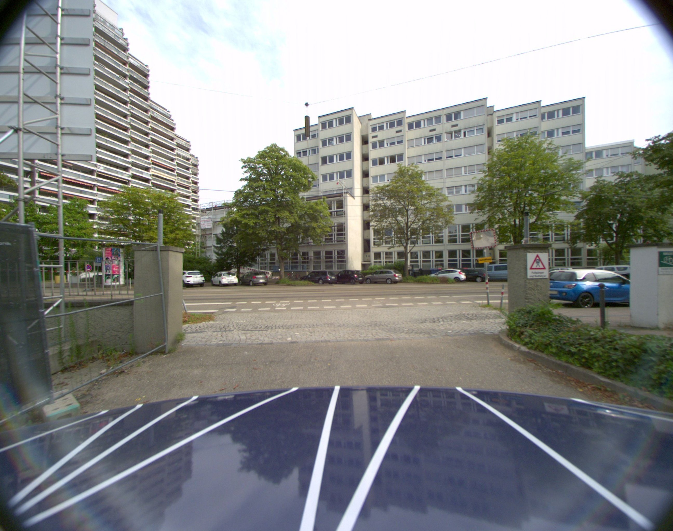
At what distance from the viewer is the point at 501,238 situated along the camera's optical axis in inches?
1187

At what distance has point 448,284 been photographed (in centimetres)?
2319

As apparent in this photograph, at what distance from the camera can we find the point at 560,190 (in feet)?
80.9

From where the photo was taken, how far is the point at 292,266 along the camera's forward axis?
3329cm

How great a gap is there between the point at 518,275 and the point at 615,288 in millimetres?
7558

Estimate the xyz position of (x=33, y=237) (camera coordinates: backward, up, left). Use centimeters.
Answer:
(-3132, 400, 4031)

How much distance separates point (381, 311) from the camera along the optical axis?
963 cm

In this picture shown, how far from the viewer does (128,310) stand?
13.5 ft

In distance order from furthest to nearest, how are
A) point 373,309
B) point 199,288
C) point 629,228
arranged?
point 629,228 → point 199,288 → point 373,309

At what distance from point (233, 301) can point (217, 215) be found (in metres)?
30.6

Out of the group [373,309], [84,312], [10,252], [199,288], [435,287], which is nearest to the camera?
[10,252]

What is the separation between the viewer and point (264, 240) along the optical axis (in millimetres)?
26479

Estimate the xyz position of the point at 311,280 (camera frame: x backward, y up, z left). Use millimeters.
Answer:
(-24633, -1307, 2776)

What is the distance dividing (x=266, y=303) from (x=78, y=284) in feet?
27.3

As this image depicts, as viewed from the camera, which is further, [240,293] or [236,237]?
[236,237]

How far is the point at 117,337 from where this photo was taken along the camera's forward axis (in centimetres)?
418

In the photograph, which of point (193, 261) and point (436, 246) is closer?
point (193, 261)

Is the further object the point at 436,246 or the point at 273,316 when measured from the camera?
the point at 436,246

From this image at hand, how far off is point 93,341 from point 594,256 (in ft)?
179

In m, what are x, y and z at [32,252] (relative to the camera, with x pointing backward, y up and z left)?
(-2.47, 0.16, 3.19)

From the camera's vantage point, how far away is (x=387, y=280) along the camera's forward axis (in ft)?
79.4

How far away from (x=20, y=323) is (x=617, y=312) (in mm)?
14100

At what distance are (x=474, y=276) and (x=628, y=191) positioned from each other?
67.3 feet
